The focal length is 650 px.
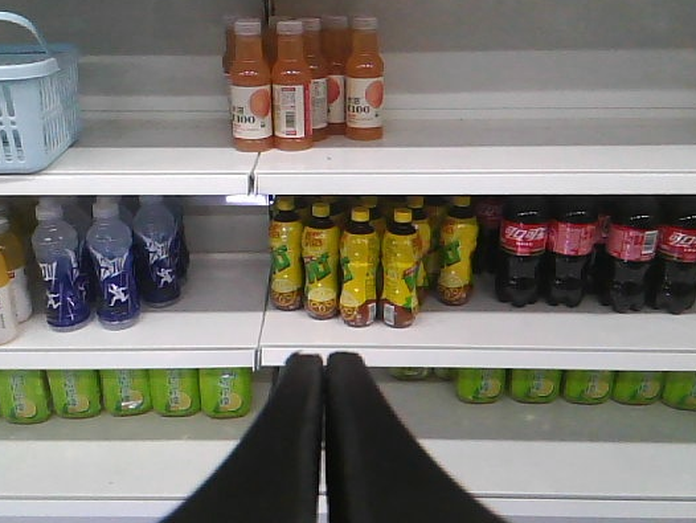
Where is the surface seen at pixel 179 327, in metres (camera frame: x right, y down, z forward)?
(-0.290, 0.114, 1.120)

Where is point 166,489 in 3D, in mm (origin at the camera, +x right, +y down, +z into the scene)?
(-310, 388, 1125)

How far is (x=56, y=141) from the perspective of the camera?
3.161 ft

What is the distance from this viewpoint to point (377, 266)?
3.599 feet

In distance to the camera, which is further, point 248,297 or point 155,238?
point 248,297

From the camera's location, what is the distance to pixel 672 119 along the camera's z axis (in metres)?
1.22

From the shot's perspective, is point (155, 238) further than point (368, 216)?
Yes

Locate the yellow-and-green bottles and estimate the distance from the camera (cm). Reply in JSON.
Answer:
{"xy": [361, 266], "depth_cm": 107.3}

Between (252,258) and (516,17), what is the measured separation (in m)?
0.69

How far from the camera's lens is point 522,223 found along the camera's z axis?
1123 millimetres

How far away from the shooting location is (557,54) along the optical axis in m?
1.21

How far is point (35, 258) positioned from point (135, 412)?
36.7 cm

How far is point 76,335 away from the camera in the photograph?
3.578ft

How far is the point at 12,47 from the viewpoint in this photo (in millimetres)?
1062

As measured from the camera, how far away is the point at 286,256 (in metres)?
1.12

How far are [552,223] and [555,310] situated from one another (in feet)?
0.52

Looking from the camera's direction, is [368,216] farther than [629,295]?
No
